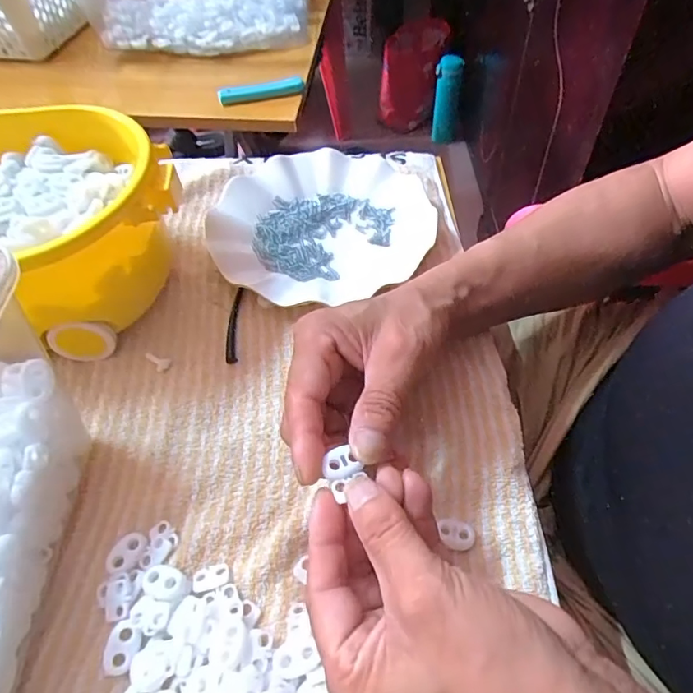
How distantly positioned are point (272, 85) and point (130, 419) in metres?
0.43

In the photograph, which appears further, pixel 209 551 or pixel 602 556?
pixel 602 556

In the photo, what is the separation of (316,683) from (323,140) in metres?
1.58

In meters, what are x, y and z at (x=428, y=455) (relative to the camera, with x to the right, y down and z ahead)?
(0.051, 0.066, 0.307)

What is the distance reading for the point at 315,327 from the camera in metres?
0.27

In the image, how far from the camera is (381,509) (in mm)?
221

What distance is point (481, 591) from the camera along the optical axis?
0.19m

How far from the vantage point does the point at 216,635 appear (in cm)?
24.8

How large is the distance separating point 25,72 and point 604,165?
0.71 meters

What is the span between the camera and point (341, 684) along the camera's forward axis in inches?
7.88

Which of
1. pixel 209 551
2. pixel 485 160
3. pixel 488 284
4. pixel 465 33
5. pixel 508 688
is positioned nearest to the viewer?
pixel 508 688

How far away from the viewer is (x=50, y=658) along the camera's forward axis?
260 mm

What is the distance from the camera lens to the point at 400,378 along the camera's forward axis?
0.26 metres

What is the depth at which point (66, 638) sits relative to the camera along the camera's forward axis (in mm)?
266

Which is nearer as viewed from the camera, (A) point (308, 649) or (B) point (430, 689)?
(B) point (430, 689)

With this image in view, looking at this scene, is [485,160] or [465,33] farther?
[465,33]

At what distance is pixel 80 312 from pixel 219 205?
0.15 metres

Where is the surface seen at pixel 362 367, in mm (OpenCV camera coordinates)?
(9, 11, 273)

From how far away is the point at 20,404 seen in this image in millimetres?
257

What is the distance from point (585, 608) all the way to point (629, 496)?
0.08 m

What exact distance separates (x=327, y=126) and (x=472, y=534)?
1.51 m

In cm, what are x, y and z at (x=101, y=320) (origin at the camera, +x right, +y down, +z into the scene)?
(-16.0, -1.8, 34.2)

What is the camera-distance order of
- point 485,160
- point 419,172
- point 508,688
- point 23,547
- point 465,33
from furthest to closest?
point 465,33 → point 485,160 → point 419,172 → point 23,547 → point 508,688
